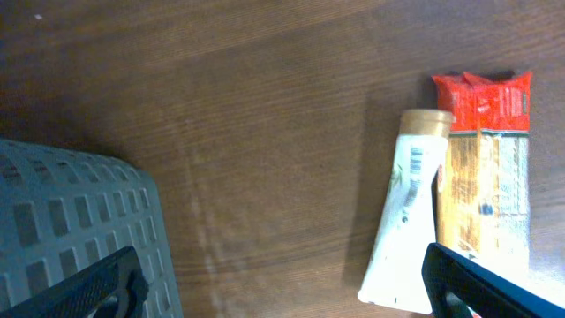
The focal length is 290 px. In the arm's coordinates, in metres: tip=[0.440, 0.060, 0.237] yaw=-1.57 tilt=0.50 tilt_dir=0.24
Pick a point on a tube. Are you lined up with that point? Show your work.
Tube: pixel (393, 288)
Spot straight below the gripper: (309, 193)
Gap right in the picture ≈ 0.092 m
Gap up in the picture ≈ -0.099 m
Picture right, in the arm's axes = (cos(yaw), sin(yaw)) = (cos(-1.57), sin(-1.57)) = (0.001, -1.000)
Picture up, in the arm's axes = (-sin(yaw), cos(yaw)) = (1.000, 0.001)
Move = gap right · picture right + gap up · picture up = 0.092 · (0.001, -1.000) + (-0.099) · (1.000, 0.001) = (-0.099, -0.092) m
Goal = tip + move = (0.440, 0.060) + (-0.099, -0.092) = (0.341, -0.032) m
Length of the move = √((-0.099)² + (-0.092)²) = 0.135 m
Lined up (within 0.02 m)? 0.135 ≥ 0.02, so no
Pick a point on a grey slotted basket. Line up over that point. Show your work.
Grey slotted basket: pixel (81, 207)
Spot straight below the gripper: (309, 193)
Gap right in the picture ≈ -0.169 m
Gap up in the picture ≈ -0.001 m
Picture right, in the arm's axes = (cos(yaw), sin(yaw)) = (cos(-1.57), sin(-1.57)) = (0.001, -1.000)
Picture up, in the arm's axes = (-sin(yaw), cos(yaw)) = (1.000, 0.001)
Move = gap right · picture right + gap up · picture up = -0.169 · (0.001, -1.000) + (-0.001) · (1.000, 0.001) = (-0.001, 0.169) m
Goal = tip + move = (0.440, 0.060) + (-0.001, 0.169) = (0.439, 0.229) m
Length of the move = √((-0.001)² + 0.169²) = 0.169 m
Already lined up (within 0.02 m)? 0.169 ≥ 0.02, so no
